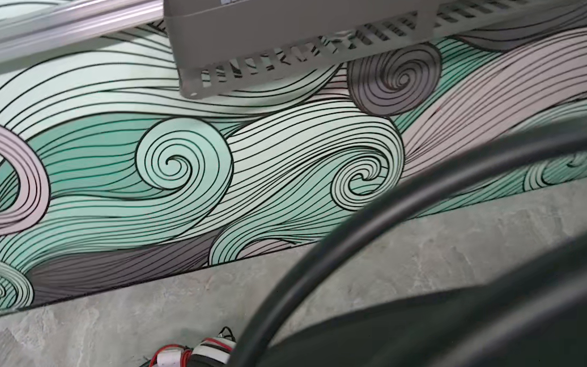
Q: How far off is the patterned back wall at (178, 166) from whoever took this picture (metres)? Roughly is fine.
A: 0.51 m.
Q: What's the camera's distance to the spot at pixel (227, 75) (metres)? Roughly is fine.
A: 0.30 m.
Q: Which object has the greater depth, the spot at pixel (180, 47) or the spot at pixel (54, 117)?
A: The spot at pixel (54, 117).
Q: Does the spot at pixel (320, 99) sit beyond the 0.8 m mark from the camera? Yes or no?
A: No.
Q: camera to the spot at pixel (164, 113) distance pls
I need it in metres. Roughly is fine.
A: 0.47 m.
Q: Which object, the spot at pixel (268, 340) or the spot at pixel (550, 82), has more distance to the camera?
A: The spot at pixel (550, 82).
